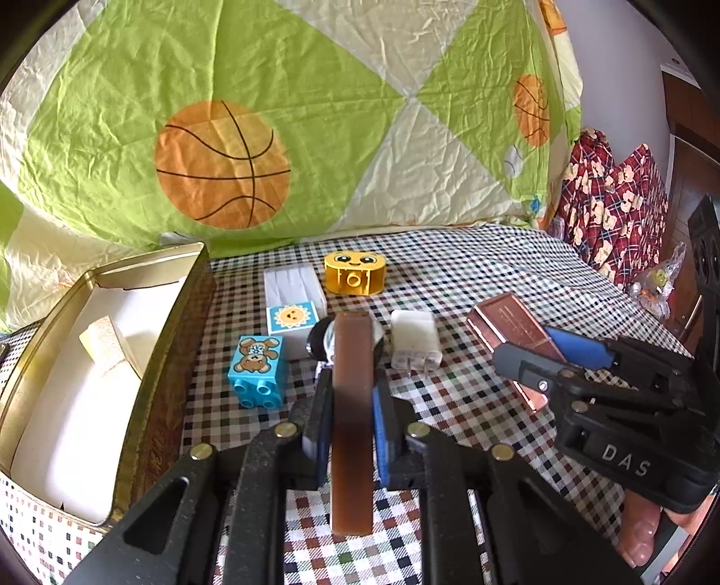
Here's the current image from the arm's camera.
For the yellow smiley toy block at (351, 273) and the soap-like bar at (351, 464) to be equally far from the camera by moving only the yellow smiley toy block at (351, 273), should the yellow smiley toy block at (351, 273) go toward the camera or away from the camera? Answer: toward the camera
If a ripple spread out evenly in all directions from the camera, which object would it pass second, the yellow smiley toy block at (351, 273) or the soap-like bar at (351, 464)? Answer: the yellow smiley toy block
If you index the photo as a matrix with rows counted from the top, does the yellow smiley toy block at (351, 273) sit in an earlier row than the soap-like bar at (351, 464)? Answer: yes
